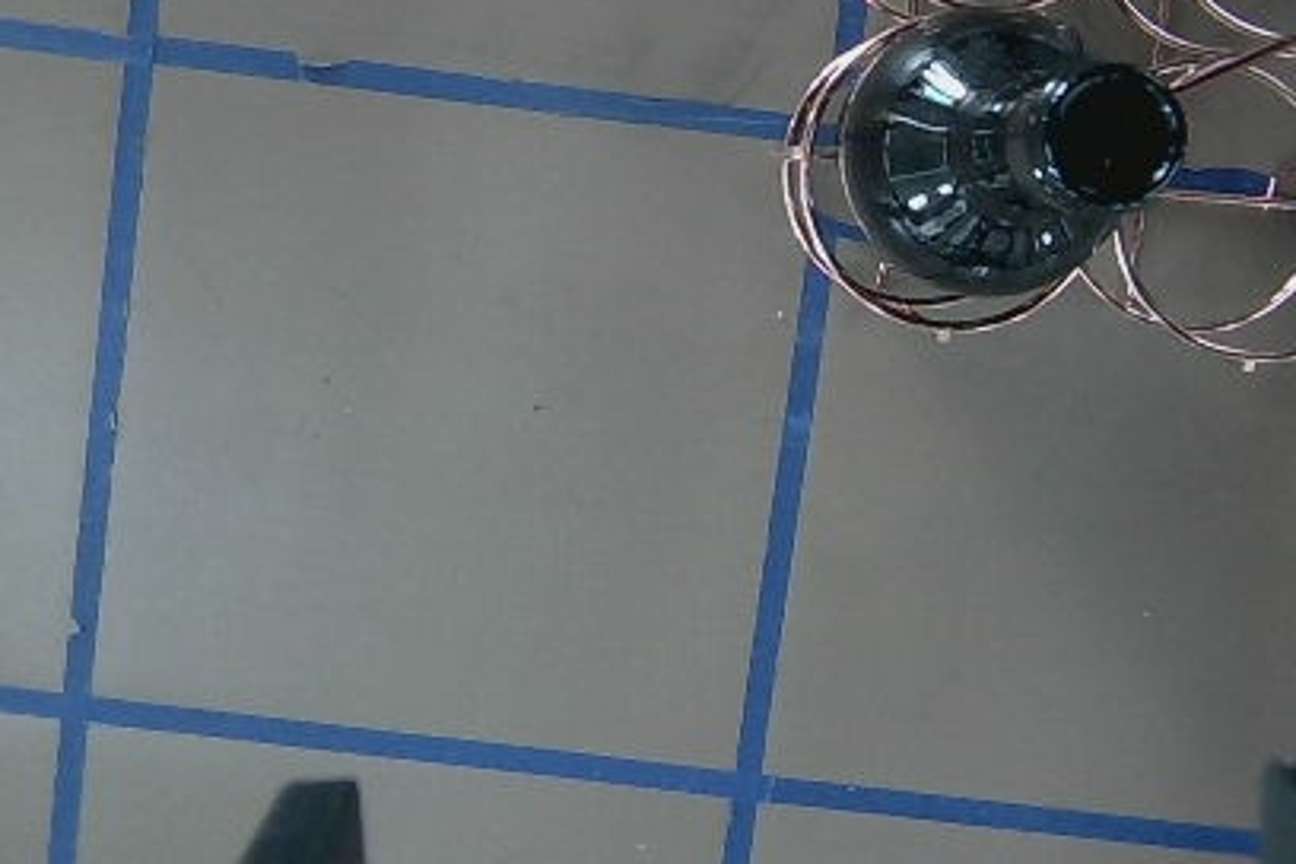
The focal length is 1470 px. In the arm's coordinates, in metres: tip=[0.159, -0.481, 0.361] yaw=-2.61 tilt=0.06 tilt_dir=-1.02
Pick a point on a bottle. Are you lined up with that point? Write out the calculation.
Bottle: at (1062, 135)
Where the gripper would land: (733, 391)
Gap right in the image ≈ 0.054 m
Gap up in the image ≈ 0.076 m
Image right, in the arm's axes = (cos(yaw), sin(yaw)) = (cos(-2.61), sin(-2.61)) = (-0.862, -0.507)
Image up, in the arm's axes = (-sin(yaw), cos(yaw)) = (0.507, -0.862)
Move = gap right · image right + gap up · image up = 0.054 · (-0.862, -0.507) + 0.076 · (0.507, -0.862) = (-0.008, -0.093) m
Goal = tip + move = (0.159, -0.481) + (-0.008, -0.093) = (0.151, -0.574) m
Length of the move = √((-0.008)² + (-0.093)²) = 0.093 m
Lined up (within 0.02 m)? 0.093 ≥ 0.02, so no
